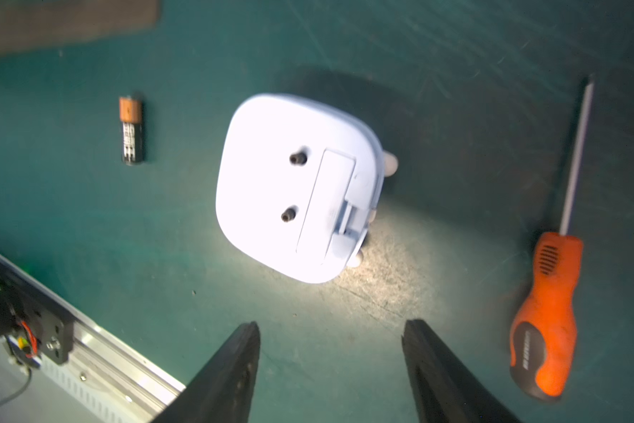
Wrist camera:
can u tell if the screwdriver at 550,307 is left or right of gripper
Right.
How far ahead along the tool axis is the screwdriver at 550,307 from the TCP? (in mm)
Approximately 27 millimeters.
